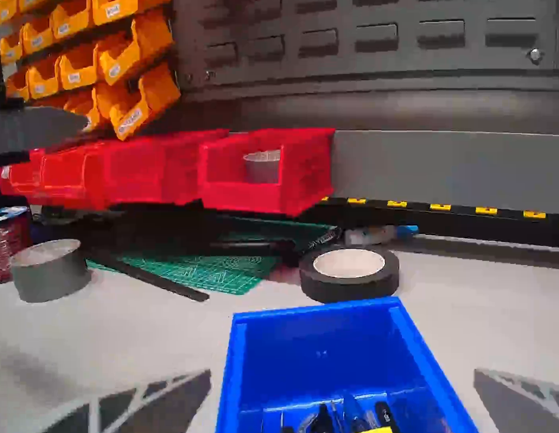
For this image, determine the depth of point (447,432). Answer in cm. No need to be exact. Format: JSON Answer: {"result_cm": 13}
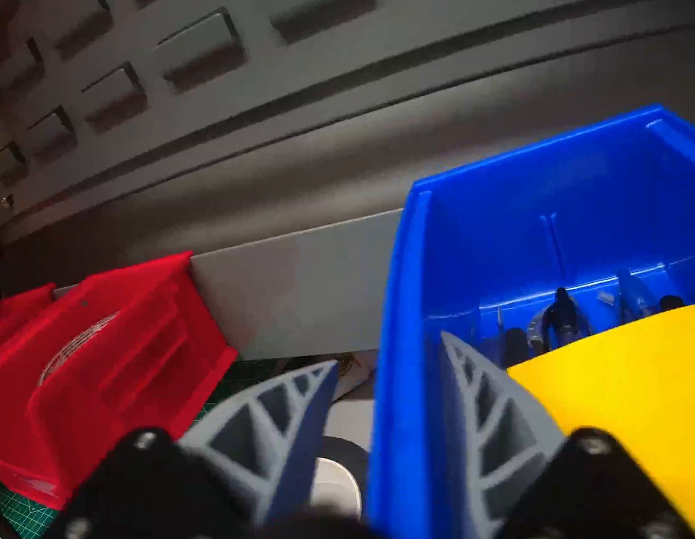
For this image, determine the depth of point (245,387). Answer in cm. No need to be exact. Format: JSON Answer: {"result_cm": 37}
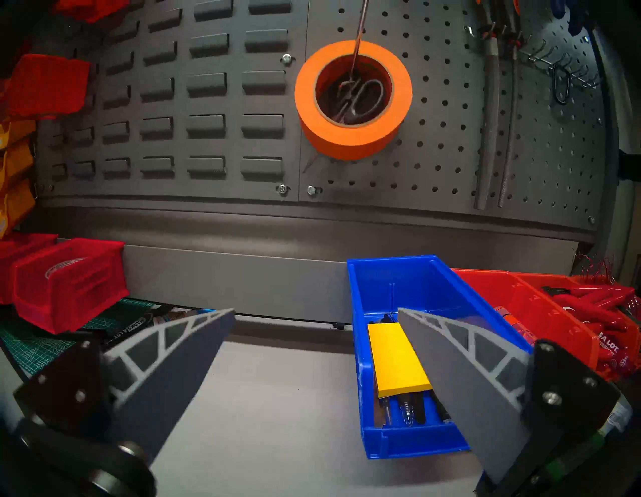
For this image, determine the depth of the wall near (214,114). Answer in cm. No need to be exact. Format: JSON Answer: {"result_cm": 28}
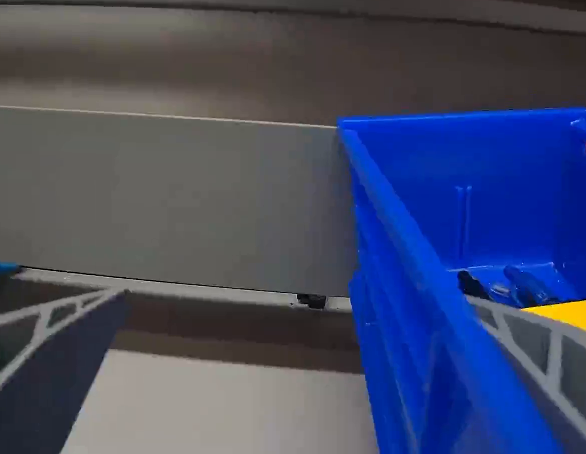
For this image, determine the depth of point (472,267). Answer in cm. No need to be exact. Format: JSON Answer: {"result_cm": 21}
